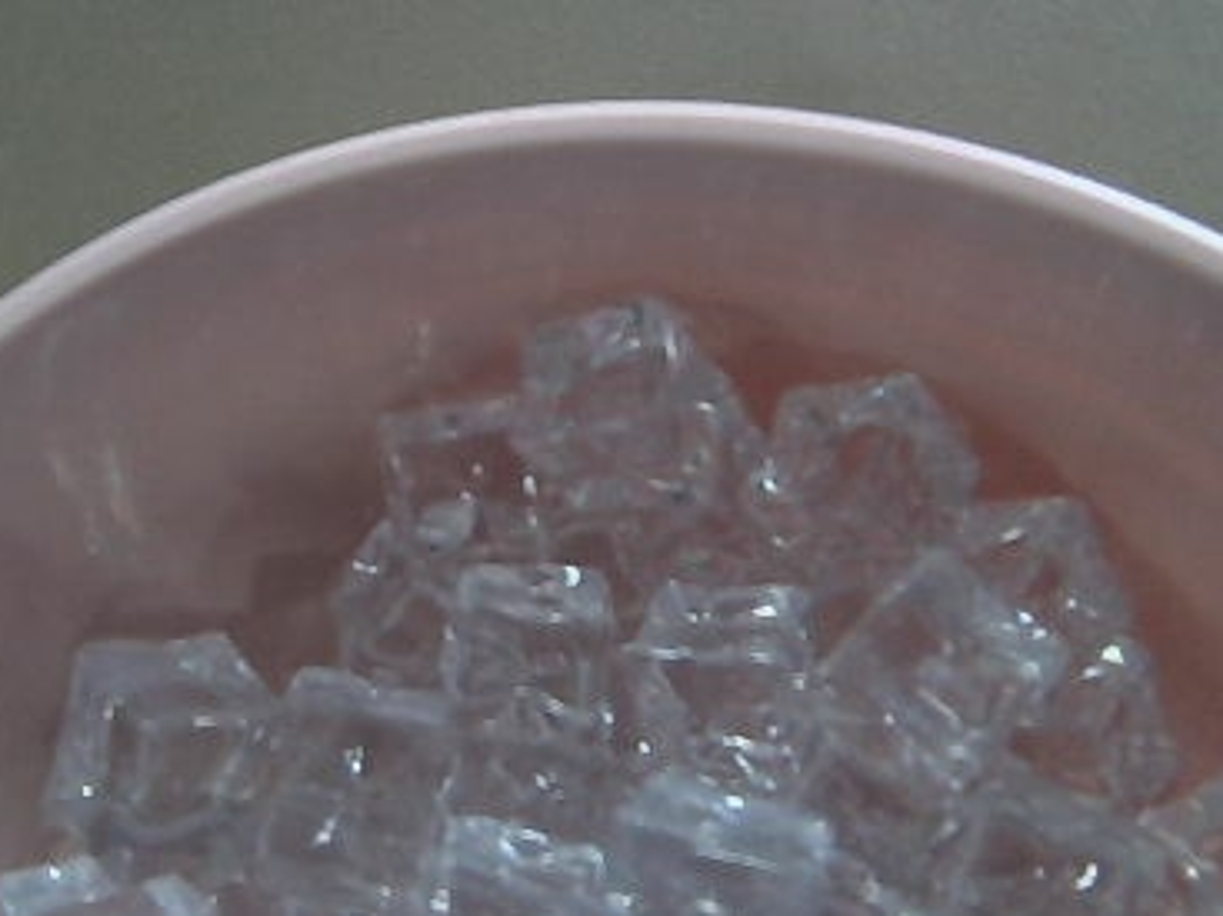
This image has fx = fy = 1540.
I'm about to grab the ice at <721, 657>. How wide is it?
20mm.
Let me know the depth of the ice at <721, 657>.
183mm.
